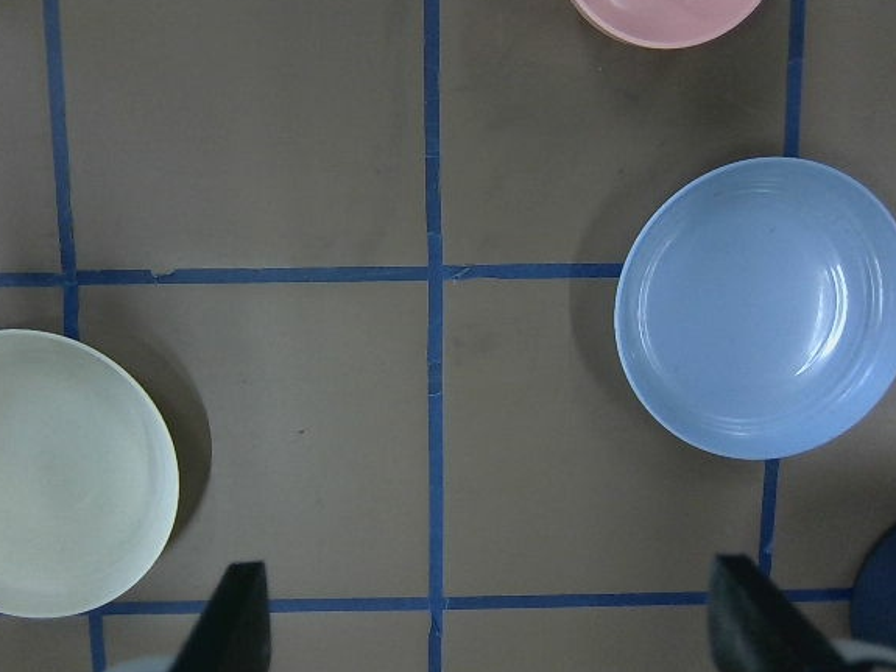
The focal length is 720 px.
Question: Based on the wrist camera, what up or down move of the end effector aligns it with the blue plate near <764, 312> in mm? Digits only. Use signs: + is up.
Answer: 21

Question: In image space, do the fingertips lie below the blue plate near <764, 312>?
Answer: yes

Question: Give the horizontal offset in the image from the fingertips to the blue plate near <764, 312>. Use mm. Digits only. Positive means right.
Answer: 215

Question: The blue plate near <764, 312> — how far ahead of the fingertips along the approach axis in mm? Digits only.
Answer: 340

